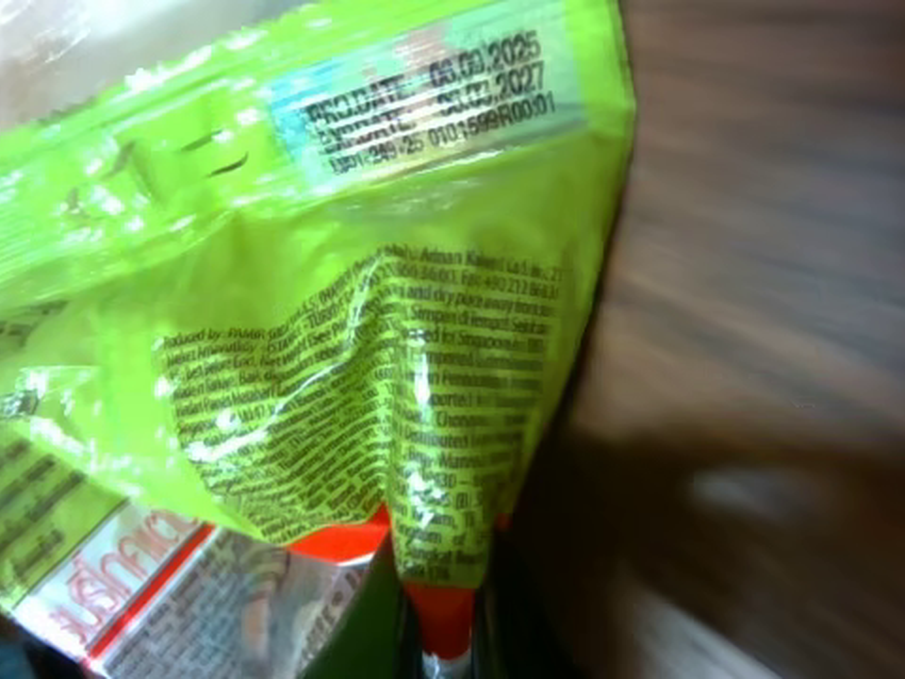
The forward offset of the green packet from the gripper's fingertips along the tool axis is 1.3 centimetres.
For pointing at the green packet, the required shift in the wrist image is up.
The side of the gripper that the green packet is on is the left.
